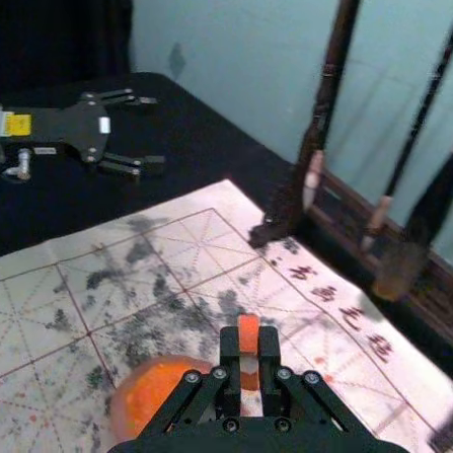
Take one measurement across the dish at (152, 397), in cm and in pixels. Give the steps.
Actual size ≈ 7.5 cm
Edges: (111, 425), (187, 356)
Size in the image = √((187 - 111)² + (425 - 356)²) = 103 px
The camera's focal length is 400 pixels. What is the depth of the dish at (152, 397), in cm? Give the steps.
Distance = focal length · actual size / size in the image = 400 · 7.5 / 103 = 29.1 cm
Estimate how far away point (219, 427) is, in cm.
10.0
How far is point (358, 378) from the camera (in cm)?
33.3
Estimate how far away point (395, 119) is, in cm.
44.6
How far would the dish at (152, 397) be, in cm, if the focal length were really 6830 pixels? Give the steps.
Distance = focal length · actual size / size in the image = 6830 · 7.5 / 103 = 497.3 cm
